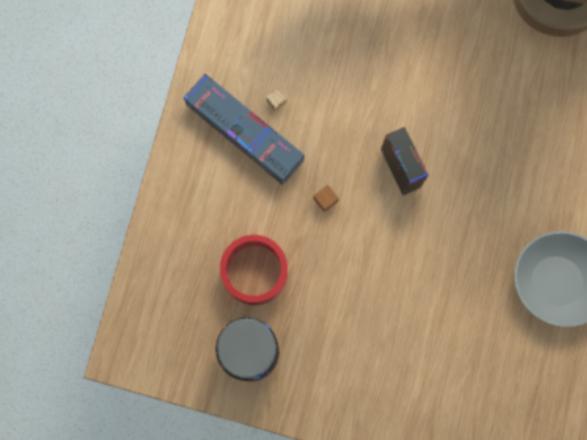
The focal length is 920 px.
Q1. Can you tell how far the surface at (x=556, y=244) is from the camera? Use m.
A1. 1.30 metres or so.

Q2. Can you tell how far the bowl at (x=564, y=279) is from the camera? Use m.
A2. 1.31 metres or so.

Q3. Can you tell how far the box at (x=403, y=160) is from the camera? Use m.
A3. 1.26 metres or so.

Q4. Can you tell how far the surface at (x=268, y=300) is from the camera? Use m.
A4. 1.28 metres or so.

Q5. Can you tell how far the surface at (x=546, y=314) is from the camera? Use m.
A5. 1.28 metres or so.

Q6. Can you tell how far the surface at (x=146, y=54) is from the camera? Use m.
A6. 2.29 metres or so.

